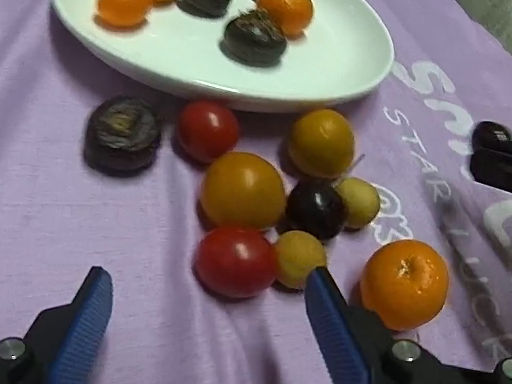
Prompt: In the picture, would the dark fruit at (315, 208) be moved right or left to get to the orange at (404, 281)?
Response: right

Prompt: Toward which side of the image, left or right, must the white plate at (343, 55) move to be horizontally centred?
Response: left

Prompt: Camera-relative depth: does the dark fruit at (315, 208) move closer or farther to get to the white plate at (343, 55)?
Response: farther

Prompt: To bring the orange at (404, 281) to the tomato at (237, 263), should the robot move it toward the left or the right side of the image?
Response: left

Prompt: hey, quick one: if someone slid the orange at (404, 281) over to the white plate at (343, 55), would it be getting closer to the camera or farther from it?
Response: farther

Prompt: Is the orange at (404, 281) located up or down from the white plate at (343, 55), as seen in the picture?
Response: down

Prompt: Along the camera's depth axis, is the tomato at (237, 263) farther or closer than the white plate at (343, 55)?
Response: closer

